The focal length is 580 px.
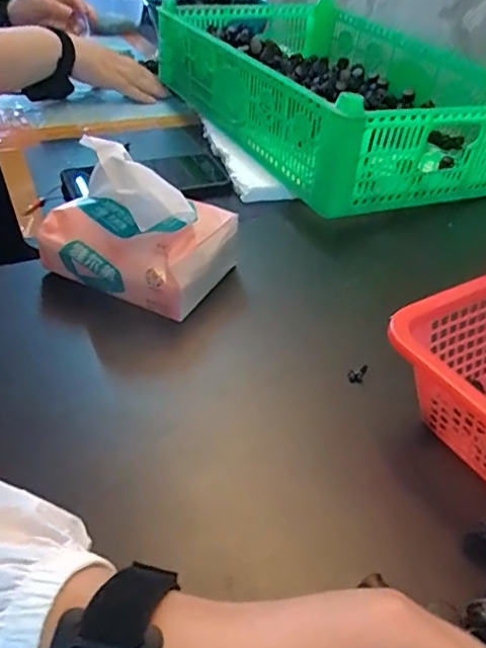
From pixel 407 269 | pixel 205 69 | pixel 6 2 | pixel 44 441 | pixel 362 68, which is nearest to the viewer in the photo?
pixel 44 441

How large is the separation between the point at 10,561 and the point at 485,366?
0.32 metres

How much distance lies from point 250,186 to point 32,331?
0.875ft

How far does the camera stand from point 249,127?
658 mm

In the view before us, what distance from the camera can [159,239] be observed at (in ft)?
1.43

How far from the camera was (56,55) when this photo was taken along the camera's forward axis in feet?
2.41

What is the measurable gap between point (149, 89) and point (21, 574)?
0.77 m

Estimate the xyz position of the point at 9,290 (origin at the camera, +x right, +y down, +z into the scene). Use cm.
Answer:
(-18.3, -2.7, 45.5)

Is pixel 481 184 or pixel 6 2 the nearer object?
pixel 481 184

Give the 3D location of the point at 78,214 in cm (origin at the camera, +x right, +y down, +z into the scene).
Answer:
(-12.8, -8.6, 45.0)

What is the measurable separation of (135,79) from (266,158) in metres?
0.35

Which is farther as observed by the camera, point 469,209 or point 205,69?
point 205,69

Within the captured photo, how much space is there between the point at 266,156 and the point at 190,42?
0.742 ft

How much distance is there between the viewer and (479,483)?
34.6 centimetres

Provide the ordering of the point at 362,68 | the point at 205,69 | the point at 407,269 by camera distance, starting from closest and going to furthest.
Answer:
the point at 407,269, the point at 205,69, the point at 362,68

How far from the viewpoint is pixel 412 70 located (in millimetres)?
766

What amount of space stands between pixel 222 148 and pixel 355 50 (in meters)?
0.34

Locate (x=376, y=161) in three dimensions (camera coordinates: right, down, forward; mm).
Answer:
(126, -154, 541)

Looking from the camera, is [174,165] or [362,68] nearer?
[174,165]

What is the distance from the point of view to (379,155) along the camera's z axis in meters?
0.54

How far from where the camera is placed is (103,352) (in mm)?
448

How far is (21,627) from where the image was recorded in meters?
0.21

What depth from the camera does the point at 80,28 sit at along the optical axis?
3.267 ft
